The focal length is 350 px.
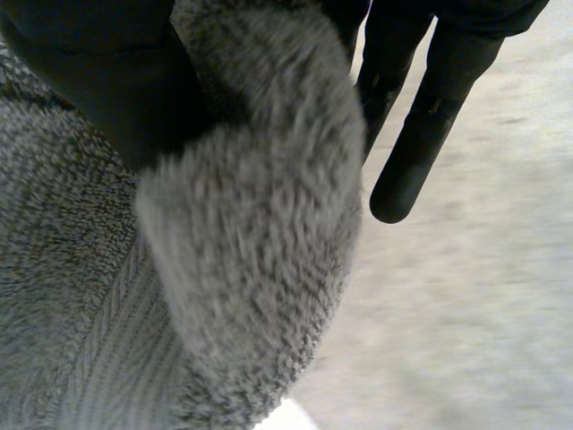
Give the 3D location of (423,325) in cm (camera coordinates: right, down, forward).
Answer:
(21.3, 17.2, 53.3)

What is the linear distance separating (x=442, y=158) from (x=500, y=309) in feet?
0.810

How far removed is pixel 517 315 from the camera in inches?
19.92

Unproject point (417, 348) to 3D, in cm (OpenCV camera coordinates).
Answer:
(20.2, 20.5, 52.9)

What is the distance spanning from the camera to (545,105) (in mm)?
556

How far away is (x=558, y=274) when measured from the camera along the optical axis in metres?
0.504

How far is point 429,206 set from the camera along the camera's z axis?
0.568 m

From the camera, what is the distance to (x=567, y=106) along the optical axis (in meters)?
0.548

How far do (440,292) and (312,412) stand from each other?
27.3cm

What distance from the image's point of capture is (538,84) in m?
0.566

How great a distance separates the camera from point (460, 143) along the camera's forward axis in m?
0.576

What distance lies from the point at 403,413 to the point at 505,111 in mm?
499

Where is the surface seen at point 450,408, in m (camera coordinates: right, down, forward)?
(0.241, 0.282, 0.503)

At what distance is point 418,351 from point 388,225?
0.197 metres

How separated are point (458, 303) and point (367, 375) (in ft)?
0.581

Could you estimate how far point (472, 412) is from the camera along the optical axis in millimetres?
495

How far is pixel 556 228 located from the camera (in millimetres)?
517

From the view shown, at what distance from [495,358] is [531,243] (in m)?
0.178
